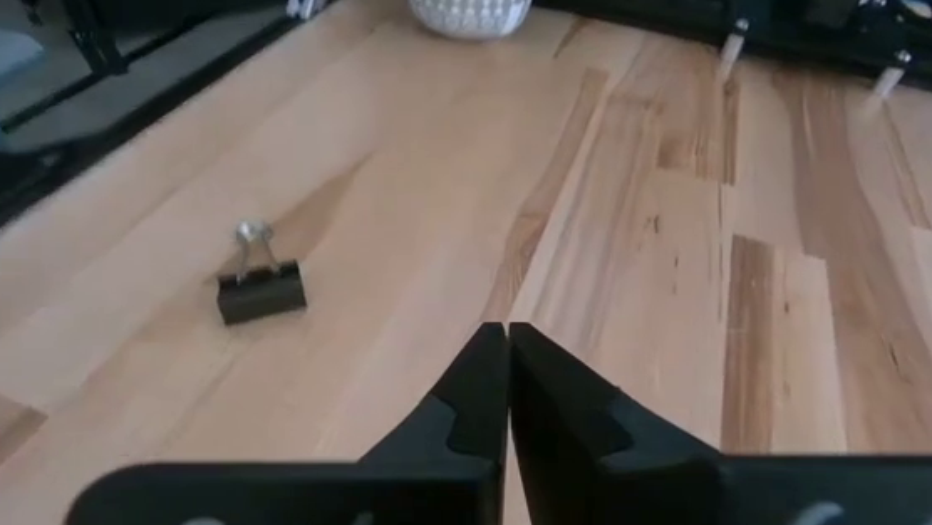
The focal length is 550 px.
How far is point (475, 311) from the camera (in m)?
0.226
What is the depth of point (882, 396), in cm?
20.7
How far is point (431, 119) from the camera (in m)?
0.323
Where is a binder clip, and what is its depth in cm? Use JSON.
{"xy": [262, 291], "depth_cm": 21.2}
